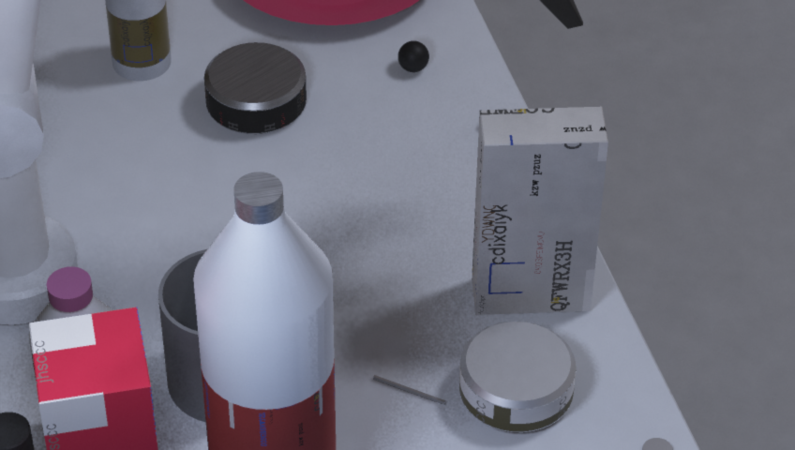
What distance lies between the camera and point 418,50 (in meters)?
1.847

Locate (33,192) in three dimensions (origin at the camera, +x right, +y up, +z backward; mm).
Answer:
(-269, 24, -1602)

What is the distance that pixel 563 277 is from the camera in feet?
5.386

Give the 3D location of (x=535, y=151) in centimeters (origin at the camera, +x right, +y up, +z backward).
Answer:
(9.9, 5.3, -154.6)

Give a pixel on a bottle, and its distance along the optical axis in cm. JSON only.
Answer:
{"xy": [265, 328], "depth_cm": 134.3}

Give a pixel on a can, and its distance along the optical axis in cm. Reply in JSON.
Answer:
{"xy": [517, 376], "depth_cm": 157.7}

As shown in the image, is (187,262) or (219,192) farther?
(219,192)

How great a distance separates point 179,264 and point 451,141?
325 millimetres

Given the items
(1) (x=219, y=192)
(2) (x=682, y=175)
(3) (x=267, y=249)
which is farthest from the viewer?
(2) (x=682, y=175)

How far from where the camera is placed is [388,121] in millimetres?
1821

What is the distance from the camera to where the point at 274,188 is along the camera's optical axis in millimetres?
1318

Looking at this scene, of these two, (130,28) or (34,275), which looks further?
(130,28)

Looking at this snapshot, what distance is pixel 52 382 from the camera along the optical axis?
1.356 meters

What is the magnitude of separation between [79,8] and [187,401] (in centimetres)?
48.4

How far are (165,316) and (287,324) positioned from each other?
21.3cm

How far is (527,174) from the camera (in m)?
1.562

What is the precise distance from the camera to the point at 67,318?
1.394m

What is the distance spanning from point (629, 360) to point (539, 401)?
10.6 centimetres

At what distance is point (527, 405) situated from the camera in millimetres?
1561
